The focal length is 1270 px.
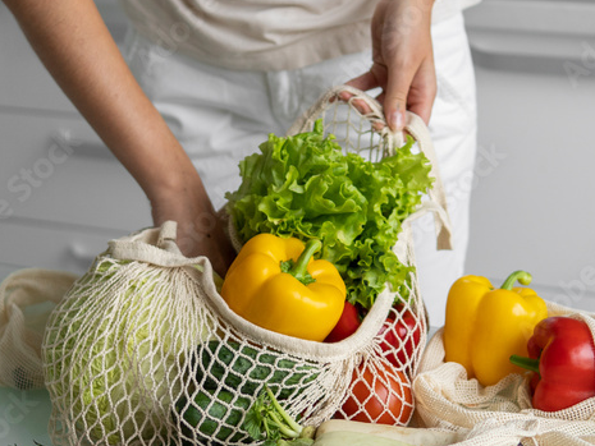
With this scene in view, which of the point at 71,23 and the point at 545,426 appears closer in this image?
the point at 545,426

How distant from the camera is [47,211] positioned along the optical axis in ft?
6.96

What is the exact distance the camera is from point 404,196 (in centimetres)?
96

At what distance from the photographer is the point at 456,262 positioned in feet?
4.64

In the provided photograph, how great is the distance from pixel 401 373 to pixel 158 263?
200 mm

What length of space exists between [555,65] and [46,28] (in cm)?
86

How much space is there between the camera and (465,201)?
144 cm

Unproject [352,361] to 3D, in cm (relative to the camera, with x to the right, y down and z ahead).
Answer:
(4, 10, 89)

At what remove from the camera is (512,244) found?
73.1 inches

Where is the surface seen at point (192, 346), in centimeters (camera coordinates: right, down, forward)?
(-7, 9, 87)

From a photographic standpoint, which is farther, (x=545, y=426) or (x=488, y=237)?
(x=488, y=237)

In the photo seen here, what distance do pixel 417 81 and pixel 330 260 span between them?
31 cm

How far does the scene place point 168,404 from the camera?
882 mm

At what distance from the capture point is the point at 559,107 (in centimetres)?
175

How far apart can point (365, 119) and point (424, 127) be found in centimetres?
5

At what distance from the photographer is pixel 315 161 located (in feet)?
3.06

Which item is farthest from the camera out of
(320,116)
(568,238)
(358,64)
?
(568,238)

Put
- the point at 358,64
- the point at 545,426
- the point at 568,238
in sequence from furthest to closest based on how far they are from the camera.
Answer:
the point at 568,238 > the point at 358,64 > the point at 545,426

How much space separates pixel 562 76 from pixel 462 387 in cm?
86

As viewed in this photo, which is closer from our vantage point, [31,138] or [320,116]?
[320,116]

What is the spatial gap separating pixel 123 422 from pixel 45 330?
17cm

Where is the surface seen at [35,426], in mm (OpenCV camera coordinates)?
(-207, 160, 993)

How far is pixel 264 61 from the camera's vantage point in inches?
51.5
